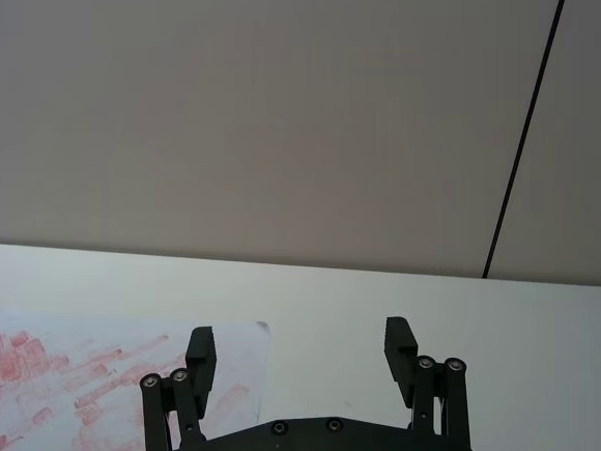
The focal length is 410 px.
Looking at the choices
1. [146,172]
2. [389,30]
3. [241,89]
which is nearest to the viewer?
[389,30]

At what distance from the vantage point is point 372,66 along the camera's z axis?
0.328 metres

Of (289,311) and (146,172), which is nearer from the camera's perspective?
(289,311)

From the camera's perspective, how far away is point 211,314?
37.1 cm

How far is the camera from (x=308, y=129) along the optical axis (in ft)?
1.190

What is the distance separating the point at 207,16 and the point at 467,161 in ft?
0.815

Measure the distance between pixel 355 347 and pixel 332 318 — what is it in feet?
0.118

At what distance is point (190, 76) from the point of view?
0.354m

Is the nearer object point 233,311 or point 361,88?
point 361,88

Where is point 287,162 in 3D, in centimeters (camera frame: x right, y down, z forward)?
(-1.2, -5.9, 38.3)

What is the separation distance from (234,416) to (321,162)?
225 mm

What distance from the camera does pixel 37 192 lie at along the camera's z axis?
44.6cm

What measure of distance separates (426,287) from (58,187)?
0.403m

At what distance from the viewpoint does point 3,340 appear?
1.121 feet

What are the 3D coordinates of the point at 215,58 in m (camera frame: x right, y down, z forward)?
(-0.072, -0.141, 0.343)

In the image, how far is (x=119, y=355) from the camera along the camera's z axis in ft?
1.093

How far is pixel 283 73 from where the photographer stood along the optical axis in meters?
0.340

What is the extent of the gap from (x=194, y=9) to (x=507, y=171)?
294 mm

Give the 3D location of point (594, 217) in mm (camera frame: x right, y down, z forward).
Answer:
(261, -7, 366)

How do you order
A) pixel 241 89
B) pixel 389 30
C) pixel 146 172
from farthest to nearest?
pixel 146 172 > pixel 241 89 > pixel 389 30

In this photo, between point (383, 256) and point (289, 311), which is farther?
point (383, 256)

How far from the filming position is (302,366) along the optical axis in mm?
327

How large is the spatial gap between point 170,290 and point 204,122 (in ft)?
0.543
